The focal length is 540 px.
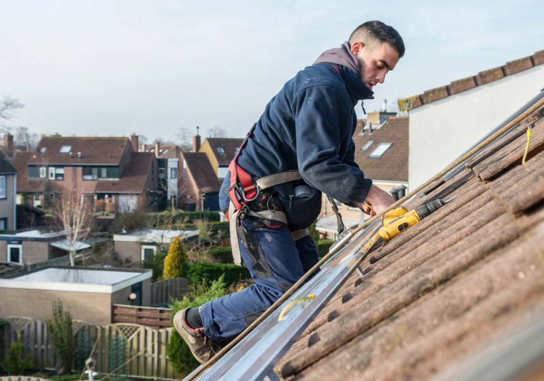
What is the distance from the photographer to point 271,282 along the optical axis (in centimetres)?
313

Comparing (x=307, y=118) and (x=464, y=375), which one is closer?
(x=464, y=375)

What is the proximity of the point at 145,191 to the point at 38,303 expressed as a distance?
2655 centimetres

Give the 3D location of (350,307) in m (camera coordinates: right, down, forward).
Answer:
(0.26, 0.39, 1.83)

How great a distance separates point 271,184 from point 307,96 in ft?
1.91

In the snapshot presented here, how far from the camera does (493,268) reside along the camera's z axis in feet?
3.54

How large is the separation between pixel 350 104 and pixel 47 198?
4414cm

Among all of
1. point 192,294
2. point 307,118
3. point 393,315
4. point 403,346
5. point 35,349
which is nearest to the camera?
point 403,346

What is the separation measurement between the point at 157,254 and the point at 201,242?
3.38m

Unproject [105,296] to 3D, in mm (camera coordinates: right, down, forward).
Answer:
(-5149, 3261, 16644)

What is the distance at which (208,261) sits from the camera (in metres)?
24.2

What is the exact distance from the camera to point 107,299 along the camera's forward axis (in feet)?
54.6

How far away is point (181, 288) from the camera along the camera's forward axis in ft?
70.2

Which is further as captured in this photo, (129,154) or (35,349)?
(129,154)

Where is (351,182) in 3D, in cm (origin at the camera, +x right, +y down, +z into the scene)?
(42, -4, 281)

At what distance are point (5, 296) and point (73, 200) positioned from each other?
19529 millimetres

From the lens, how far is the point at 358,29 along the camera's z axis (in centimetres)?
321

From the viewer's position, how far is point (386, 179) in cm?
2194

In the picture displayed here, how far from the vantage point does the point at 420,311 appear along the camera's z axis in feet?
3.80

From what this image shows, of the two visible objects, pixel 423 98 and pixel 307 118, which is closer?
pixel 307 118

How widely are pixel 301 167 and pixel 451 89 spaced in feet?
31.6

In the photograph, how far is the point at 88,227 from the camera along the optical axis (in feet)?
93.0

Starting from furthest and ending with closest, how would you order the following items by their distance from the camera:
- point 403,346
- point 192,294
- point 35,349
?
point 192,294 → point 35,349 → point 403,346
